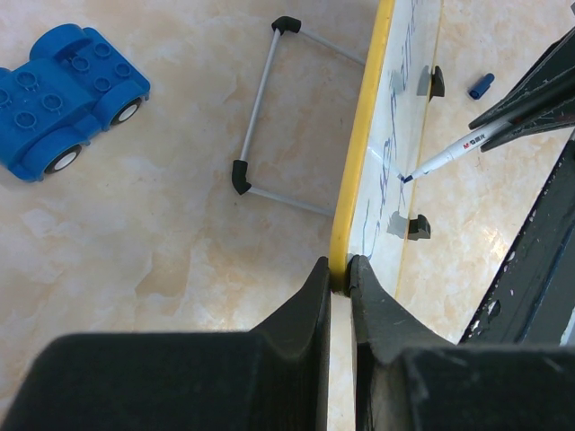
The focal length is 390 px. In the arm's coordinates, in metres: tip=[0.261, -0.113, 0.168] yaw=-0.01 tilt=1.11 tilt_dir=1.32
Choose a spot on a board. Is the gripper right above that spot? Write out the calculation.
Board: pixel (363, 192)
Going straight down, the gripper lands at: (249, 277)
Gap right in the image: about 0.001 m
Gap up in the image: about 0.025 m
Image right, in the arm's axes = (cos(yaw), sin(yaw)) = (cos(-0.01), sin(-0.01)) = (1.000, -0.010)
Image up, in the arm's axes = (-sin(yaw), cos(yaw)) = (0.010, 1.000)
Move = gap right * image right + gap up * image up = 0.001 * (1.000, -0.010) + 0.025 * (0.010, 1.000) = (0.001, 0.025) m
New position = tip + move = (0.261, -0.113) + (0.001, 0.025) = (0.262, -0.088) m
Length of the move = sqrt(0.001^2 + 0.025^2) = 0.025 m
Lined up (within 0.02 m)? 0.025 >= 0.02, so no
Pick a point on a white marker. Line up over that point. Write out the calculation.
White marker: pixel (474, 139)
Going straight down, the gripper lands at: (249, 277)
Gap right in the image: about 0.116 m
Gap up in the image: about 0.086 m
Image right, in the arm's axes = (cos(yaw), sin(yaw)) = (cos(-0.01), sin(-0.01)) = (1.000, -0.010)
Image up, in the arm's axes = (-sin(yaw), cos(yaw)) = (0.010, 1.000)
Move = gap right * image right + gap up * image up = 0.116 * (1.000, -0.010) + 0.086 * (0.010, 1.000) = (0.117, 0.085) m
New position = tip + move = (0.261, -0.113) + (0.117, 0.085) = (0.378, -0.028) m
Length of the move = sqrt(0.117^2 + 0.085^2) = 0.145 m
Lined up before moving (within 0.02 m)? 0.145 >= 0.02, so no
